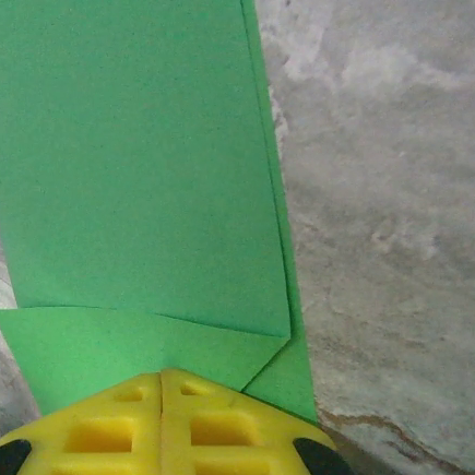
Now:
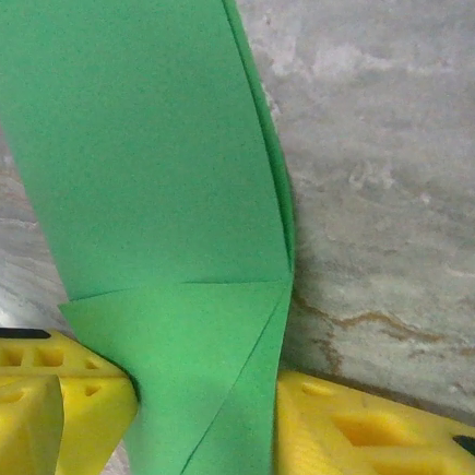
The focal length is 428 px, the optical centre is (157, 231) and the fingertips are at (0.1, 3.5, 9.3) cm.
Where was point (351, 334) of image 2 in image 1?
[344, 435]
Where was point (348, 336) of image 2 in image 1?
[341, 437]
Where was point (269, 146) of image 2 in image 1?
[271, 174]
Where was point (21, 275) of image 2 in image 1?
out of view
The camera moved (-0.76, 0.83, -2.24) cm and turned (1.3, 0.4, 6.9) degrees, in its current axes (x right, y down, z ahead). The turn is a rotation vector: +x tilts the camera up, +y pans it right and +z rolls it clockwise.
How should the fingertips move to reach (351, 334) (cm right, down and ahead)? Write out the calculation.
Same point in image 1: (344, 435)
Lens distortion: small
With the camera's turn undone = (344, 435) rotated by (-1.3, -0.4, -6.9) degrees = (366, 422)
Parallax in y = 422 - 334 = 88 px
Pixels from centre = 422 - 231 = 191 px
Depth = (focal length * move down - pixels from centre * move ahead) / parallax = (428 * 0.83 - 191 * (-2.24)) / 88 = (355.24 - (-427.84)) / 88 = 783.08 / 88 = 8.9 cm
Right of the camera = (x - centre x) * depth / focal length = (351 - 157) * 8.9 / 428 = 4.0 cm
Down from the camera = (y - centre y) * depth / focal length = (334 - 231) * 8.9 / 428 = 2.1 cm
From the fingertips = (right, down, depth) - fingertips = (4.0, 2.1, 8.9) - (0.1, 3.5, 9.3) = (3.9, -1.4, -0.4) cm
Between the fingers? maybe
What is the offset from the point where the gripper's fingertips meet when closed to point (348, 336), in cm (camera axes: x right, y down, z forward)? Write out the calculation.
Same point in image 1: (341, 437)
Lens distortion: small
With the camera's turn undone = (341, 437) rotated by (-1.3, -0.4, -6.9) degrees = (364, 425)
Parallax in y = 425 - 336 = 89 px
Pixels from centre = 425 - 231 = 194 px
Depth = (focal length * move down - pixels from centre * move ahead) / parallax = (428 * 0.83 - 194 * (-2.24)) / 89 = (355.24 - (-434.56)) / 89 = 789.8 / 89 = 8.9 cm
Right of the camera = (x - centre x) * depth / focal length = (348 - 157) * 8.9 / 428 = 4.0 cm
Down from the camera = (y - centre y) * depth / focal length = (336 - 231) * 8.9 / 428 = 2.2 cm
From the fingertips = (right, down, depth) - fingertips = (4.0, 2.2, 8.9) - (0.1, 3.5, 9.3) = (3.9, -1.3, -0.4) cm
Between the fingers? maybe
